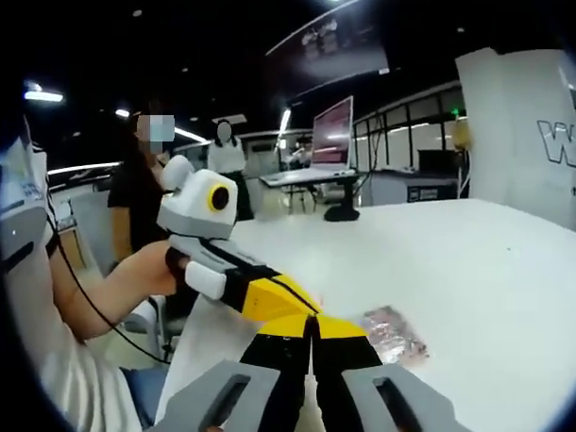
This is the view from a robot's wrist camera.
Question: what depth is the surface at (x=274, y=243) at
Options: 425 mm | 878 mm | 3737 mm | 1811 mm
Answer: 425 mm

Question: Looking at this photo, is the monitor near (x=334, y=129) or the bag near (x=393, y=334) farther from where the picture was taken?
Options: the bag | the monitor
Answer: the monitor

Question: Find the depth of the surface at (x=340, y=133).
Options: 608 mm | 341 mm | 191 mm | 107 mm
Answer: 608 mm

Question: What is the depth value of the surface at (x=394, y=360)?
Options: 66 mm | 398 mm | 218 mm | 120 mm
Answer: 120 mm

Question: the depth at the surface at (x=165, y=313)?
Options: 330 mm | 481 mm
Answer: 481 mm

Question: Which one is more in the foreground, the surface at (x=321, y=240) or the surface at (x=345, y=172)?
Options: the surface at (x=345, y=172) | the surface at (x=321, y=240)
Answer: the surface at (x=321, y=240)

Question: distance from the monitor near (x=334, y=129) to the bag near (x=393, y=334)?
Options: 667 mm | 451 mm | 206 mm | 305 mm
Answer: 667 mm

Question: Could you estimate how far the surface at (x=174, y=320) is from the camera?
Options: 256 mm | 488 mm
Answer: 488 mm

